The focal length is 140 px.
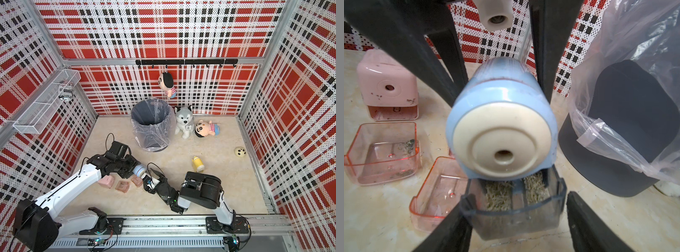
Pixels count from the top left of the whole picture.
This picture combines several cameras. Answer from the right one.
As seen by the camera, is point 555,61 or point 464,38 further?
point 464,38

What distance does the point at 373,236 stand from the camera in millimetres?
126

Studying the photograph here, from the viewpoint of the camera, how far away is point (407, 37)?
0.07 meters

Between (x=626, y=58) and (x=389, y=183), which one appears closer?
(x=626, y=58)

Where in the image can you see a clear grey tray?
[518, 212]

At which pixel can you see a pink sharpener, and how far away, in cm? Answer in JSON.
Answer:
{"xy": [387, 86], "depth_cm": 18.8}

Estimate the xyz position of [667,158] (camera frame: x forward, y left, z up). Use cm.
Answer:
(15.2, -17.9, -3.5)

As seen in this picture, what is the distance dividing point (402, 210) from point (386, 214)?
1.2 centimetres

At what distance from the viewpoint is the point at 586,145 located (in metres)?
0.20

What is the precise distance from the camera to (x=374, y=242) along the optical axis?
0.406 ft

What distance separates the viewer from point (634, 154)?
17.3 cm

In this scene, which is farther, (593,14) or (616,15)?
(593,14)

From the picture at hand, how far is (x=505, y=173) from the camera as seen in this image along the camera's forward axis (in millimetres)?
73

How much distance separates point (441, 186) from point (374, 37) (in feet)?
0.49

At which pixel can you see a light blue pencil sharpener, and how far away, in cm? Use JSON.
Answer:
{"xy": [501, 122], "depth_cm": 5.8}

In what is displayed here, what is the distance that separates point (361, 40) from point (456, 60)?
0.44 meters

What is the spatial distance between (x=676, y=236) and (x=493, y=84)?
14.55 inches

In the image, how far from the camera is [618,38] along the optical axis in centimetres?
14.0

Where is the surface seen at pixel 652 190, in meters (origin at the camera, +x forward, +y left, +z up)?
(0.292, -0.308, -0.132)

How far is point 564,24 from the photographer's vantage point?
6.7cm
